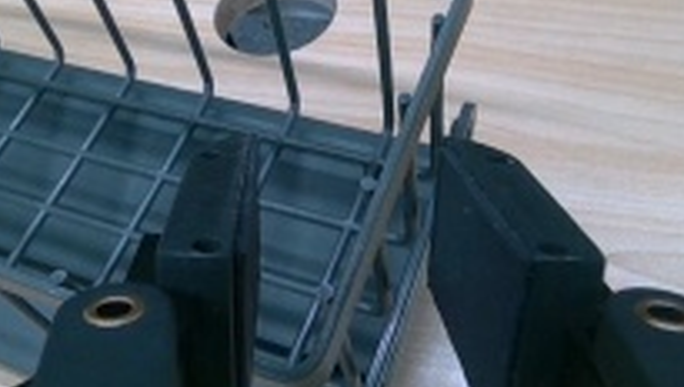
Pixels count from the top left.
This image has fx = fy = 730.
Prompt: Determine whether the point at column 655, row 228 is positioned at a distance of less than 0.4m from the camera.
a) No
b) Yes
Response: b

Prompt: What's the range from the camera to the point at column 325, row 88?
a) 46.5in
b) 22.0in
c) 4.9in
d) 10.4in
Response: d

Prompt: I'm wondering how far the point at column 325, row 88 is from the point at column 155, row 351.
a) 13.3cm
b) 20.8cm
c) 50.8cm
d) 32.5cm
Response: b

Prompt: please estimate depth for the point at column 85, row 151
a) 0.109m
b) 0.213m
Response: b

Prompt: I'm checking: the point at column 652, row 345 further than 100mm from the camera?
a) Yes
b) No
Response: b

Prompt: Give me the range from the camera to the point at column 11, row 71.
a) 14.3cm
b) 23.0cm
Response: b

